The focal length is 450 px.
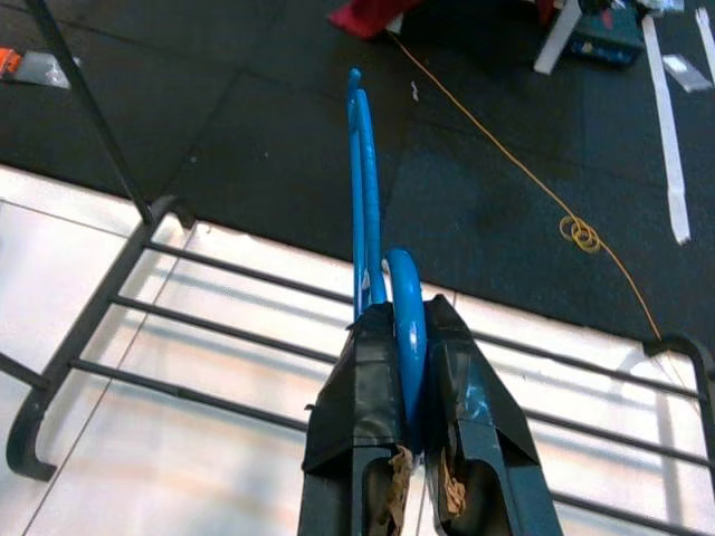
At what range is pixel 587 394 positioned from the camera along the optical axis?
0.833 meters

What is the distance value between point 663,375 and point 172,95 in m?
1.188

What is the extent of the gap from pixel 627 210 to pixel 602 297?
0.827 ft

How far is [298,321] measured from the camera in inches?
32.31

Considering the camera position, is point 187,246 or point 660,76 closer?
point 187,246

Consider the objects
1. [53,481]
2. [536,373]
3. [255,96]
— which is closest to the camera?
[53,481]

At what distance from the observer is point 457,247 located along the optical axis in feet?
3.024

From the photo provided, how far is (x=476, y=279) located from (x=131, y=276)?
65.4 cm

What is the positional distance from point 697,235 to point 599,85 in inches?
18.90

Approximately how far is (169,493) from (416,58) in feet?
3.625

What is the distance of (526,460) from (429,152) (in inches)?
39.87

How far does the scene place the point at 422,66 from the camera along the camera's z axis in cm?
116.7

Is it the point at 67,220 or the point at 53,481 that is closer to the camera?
the point at 53,481

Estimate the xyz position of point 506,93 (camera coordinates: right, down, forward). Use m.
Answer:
(0.377, -0.436, 1.159)

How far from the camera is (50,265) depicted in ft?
2.770

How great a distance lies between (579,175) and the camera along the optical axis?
105.8 centimetres

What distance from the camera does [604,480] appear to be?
771 mm

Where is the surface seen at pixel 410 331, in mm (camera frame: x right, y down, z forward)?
(9, 12, 81)

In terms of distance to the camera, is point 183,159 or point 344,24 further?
point 344,24

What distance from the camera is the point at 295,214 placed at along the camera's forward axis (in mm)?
909

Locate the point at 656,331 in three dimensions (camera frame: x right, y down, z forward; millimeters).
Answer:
(594, 138, 900)

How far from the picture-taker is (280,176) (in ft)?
3.106

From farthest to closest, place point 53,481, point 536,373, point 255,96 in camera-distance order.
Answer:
point 255,96
point 536,373
point 53,481
